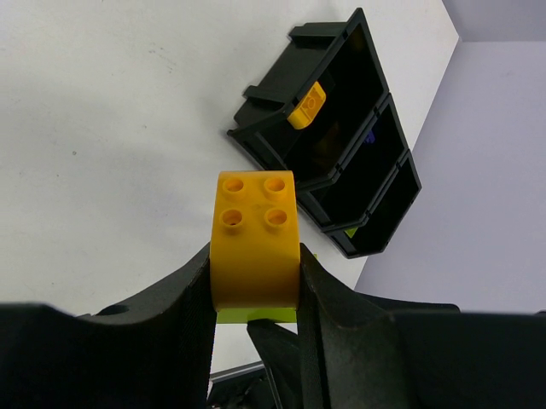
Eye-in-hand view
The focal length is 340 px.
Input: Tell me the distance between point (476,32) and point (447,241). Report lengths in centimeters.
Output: 41.0
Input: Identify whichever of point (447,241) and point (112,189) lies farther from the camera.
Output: point (447,241)
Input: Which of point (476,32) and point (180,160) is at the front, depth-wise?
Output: point (180,160)
